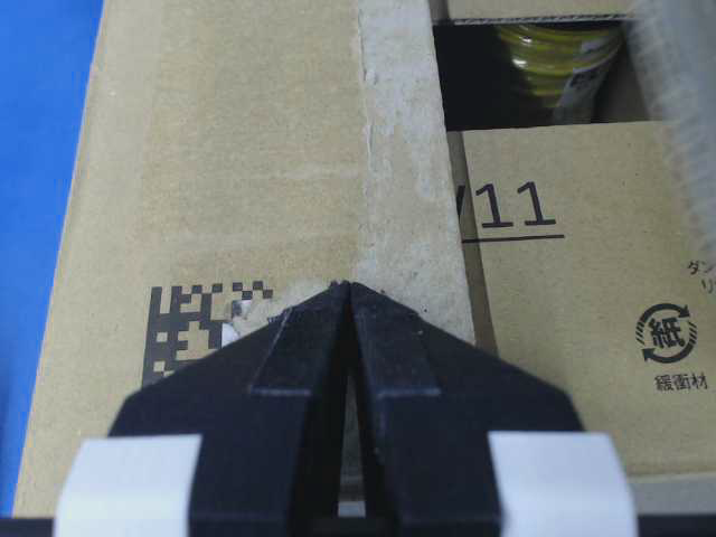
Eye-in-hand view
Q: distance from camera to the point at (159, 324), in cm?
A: approximately 17.1 centimetres
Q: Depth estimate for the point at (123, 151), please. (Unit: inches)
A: approximately 7.0 inches
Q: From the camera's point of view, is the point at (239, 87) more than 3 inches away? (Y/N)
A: Y
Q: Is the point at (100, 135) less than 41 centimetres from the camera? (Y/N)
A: Y
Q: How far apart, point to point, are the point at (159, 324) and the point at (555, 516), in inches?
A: approximately 4.8 inches
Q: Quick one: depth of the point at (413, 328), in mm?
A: approximately 114 millimetres
